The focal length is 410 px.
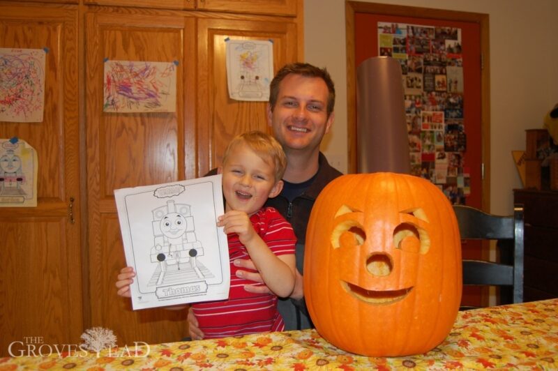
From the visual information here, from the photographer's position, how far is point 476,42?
2.91 metres

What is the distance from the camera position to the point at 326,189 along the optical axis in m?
0.77

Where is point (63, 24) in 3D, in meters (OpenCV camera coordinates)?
(-0.99, -0.74, 1.87)

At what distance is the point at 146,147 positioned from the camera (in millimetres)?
1944

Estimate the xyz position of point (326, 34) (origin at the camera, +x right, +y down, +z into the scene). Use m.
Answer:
(0.30, -0.97, 2.62)

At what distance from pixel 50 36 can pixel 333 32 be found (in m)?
1.62

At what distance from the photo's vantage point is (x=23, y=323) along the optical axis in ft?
6.07

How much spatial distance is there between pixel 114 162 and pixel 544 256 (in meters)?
2.54

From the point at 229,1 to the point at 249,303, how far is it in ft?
5.15

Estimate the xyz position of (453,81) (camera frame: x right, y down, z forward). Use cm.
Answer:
(124, -74, 289)

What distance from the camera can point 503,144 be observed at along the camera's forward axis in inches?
117

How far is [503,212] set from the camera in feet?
9.69

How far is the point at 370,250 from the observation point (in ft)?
2.11

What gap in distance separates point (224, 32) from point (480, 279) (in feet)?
5.20

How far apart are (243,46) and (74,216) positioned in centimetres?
114

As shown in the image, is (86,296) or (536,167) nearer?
(86,296)

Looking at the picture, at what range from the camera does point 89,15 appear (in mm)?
1884

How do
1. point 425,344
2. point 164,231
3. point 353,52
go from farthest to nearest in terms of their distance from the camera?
point 353,52
point 164,231
point 425,344

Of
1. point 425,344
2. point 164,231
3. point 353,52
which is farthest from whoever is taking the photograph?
point 353,52

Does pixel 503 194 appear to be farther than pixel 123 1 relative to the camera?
Yes

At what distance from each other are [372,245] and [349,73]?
219 centimetres

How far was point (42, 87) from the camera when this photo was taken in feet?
6.09

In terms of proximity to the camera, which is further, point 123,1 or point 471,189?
point 471,189
